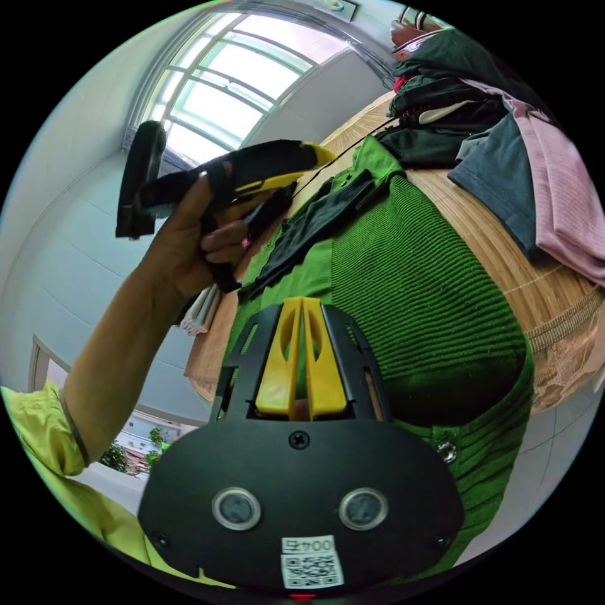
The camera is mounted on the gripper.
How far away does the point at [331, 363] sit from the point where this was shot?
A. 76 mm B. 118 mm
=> A
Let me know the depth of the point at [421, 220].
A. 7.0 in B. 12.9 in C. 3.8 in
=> A
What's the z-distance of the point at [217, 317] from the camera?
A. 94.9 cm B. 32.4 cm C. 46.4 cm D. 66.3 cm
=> A
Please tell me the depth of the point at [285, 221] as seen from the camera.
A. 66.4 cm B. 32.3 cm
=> A
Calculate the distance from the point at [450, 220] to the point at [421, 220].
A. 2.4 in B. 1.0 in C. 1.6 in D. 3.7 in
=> C
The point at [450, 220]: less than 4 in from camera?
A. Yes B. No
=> B
